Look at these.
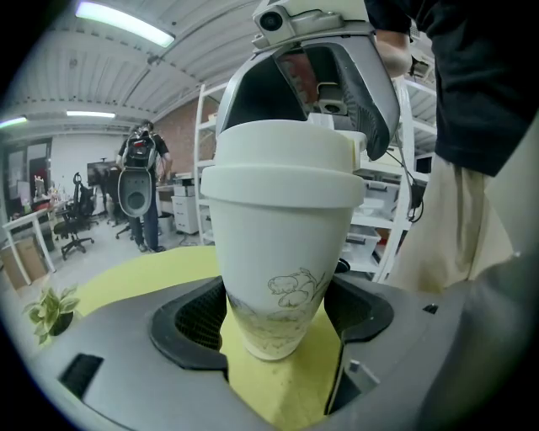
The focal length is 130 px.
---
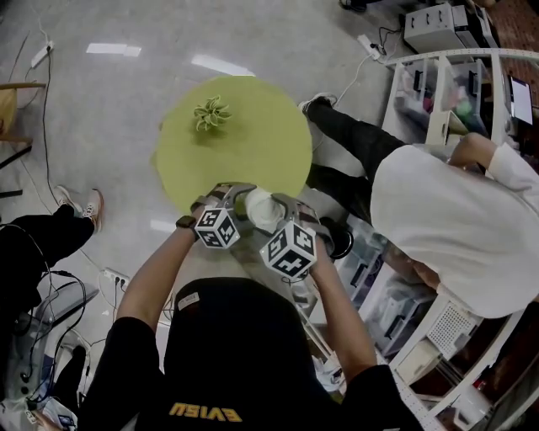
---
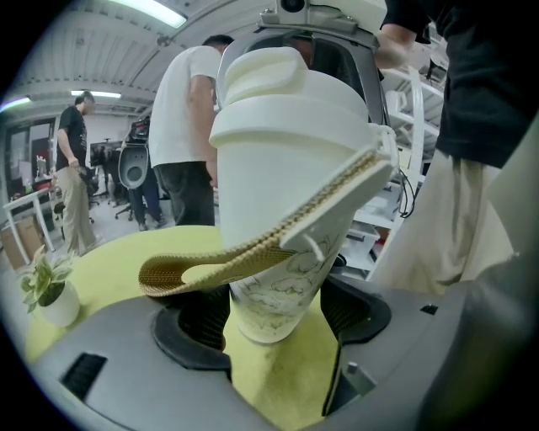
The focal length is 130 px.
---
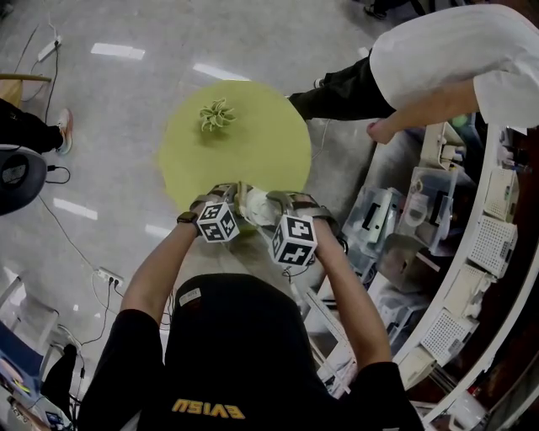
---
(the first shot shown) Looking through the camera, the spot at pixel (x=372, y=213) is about 953 millimeters away.
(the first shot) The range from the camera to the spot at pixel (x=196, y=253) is 287 millimeters.
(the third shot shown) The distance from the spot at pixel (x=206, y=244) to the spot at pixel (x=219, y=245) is 28 millimeters.
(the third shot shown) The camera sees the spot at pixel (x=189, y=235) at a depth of 274 millimeters.
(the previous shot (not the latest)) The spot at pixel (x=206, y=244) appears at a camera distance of 257 millimeters.
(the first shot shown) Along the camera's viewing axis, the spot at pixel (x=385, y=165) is 741 millimeters out.
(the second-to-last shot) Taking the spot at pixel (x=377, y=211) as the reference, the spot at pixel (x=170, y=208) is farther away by 833 millimeters.
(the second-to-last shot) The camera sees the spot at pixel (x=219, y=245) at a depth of 263 millimeters.
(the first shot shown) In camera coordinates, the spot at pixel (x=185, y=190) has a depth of 1606 millimeters.
